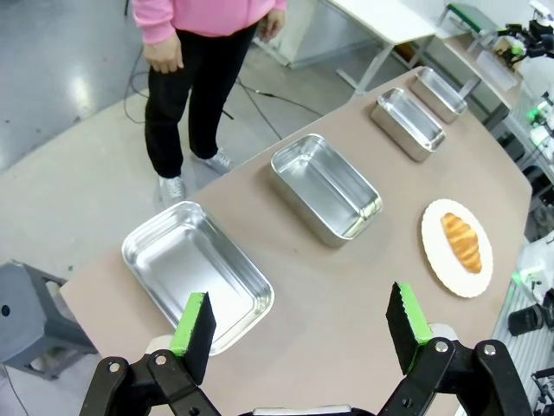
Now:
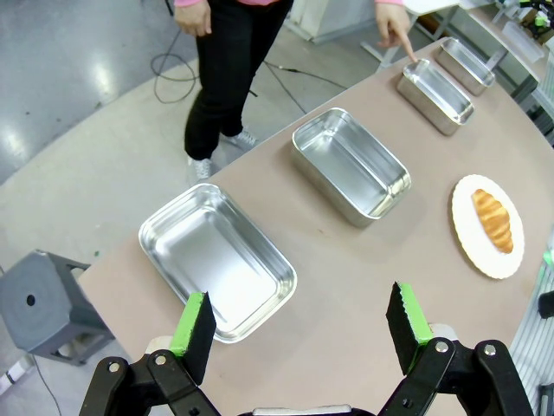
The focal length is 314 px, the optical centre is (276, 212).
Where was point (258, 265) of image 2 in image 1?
[235, 282]
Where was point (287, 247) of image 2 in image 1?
[264, 265]
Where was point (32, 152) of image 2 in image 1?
[10, 162]
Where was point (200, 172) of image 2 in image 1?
[173, 191]
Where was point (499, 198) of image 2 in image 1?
[468, 221]
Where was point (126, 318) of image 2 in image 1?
[107, 330]
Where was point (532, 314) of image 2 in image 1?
[502, 331]
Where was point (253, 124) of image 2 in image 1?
[228, 146]
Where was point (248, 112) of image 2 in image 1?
[222, 134]
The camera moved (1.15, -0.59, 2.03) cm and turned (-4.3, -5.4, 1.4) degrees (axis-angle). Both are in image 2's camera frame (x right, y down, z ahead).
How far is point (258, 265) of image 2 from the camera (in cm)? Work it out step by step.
Same point in image 1: (235, 282)
Lens distortion: small
Without the rotation = (235, 282) rotated by (4.3, 5.4, -1.4) degrees = (267, 258)
Shift in x = 267 - 258 = 9 px, too small to triangulate
Depth by eye: about 42.7 cm
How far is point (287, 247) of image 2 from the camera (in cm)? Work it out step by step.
Same point in image 1: (264, 265)
Lens distortion: small
Without the rotation = (264, 265) rotated by (4.3, 5.4, -1.4) degrees = (295, 241)
Shift in x = 295 - 287 = 8 px, too small to triangulate
Depth by eye: about 45.0 cm
